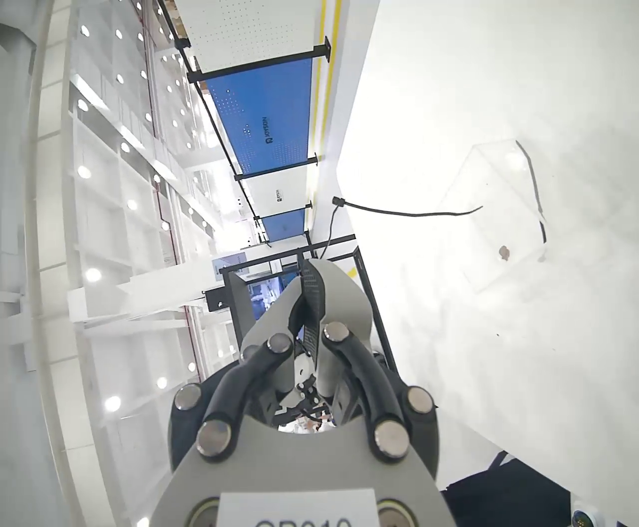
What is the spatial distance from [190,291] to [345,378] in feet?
11.122

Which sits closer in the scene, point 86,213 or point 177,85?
point 86,213

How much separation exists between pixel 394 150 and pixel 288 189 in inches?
154.95

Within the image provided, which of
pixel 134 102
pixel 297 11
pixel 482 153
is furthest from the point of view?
pixel 134 102

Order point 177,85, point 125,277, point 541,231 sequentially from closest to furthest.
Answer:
1. point 541,231
2. point 125,277
3. point 177,85

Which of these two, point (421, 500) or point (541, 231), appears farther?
point (541, 231)

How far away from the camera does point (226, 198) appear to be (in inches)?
212.09

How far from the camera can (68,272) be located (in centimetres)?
222.5

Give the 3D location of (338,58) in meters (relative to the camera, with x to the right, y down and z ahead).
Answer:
(0.240, -1.745, 1.935)

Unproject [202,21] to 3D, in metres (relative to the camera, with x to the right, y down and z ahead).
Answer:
(-0.805, -1.811, 1.631)

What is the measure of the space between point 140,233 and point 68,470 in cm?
298.8

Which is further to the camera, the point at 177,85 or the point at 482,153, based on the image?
the point at 177,85

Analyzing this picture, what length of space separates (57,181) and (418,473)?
367.8cm

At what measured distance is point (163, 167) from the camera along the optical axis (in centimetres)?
412.2

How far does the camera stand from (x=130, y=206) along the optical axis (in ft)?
11.795

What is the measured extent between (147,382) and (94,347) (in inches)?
38.47

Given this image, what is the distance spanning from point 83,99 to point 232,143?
84.34 inches

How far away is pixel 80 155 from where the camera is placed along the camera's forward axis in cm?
278.2

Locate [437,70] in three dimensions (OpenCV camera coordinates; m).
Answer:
(0.137, -0.208, 0.240)

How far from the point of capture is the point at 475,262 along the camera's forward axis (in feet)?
0.880

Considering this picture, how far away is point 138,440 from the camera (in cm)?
270.7

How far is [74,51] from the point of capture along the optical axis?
242.3cm

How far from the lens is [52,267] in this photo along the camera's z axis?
2200 millimetres
